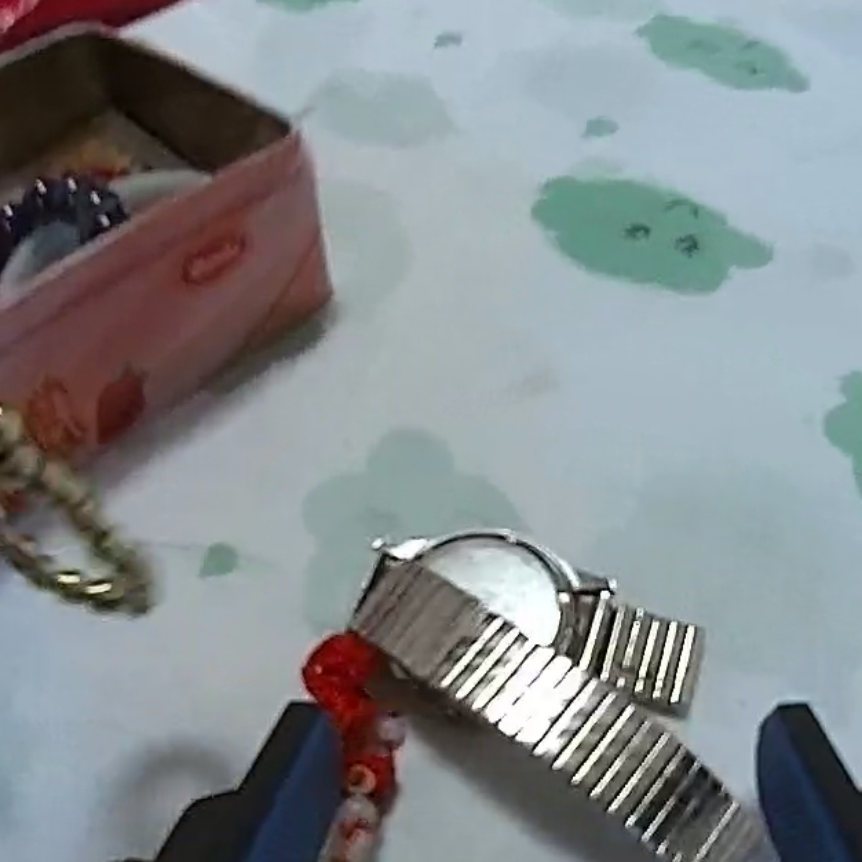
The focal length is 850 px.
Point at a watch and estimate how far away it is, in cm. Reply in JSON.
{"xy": [423, 618], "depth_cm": 12.8}
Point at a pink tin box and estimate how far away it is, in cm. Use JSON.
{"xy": [208, 258], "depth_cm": 16.6}
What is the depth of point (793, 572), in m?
0.155
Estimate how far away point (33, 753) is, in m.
0.132
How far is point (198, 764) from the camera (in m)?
0.133
